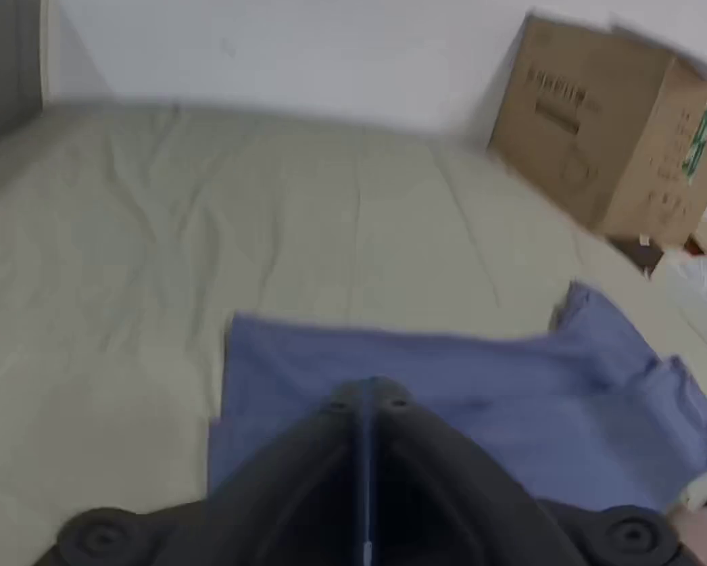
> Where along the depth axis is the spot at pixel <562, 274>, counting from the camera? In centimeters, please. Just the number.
65.1
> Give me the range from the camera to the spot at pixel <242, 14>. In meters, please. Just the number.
0.854
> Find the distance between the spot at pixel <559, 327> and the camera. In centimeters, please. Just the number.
51.6
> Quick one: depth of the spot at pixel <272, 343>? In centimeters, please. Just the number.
40.2
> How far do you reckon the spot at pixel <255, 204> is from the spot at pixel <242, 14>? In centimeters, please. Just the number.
66.8
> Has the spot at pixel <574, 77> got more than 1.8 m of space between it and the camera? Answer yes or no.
no
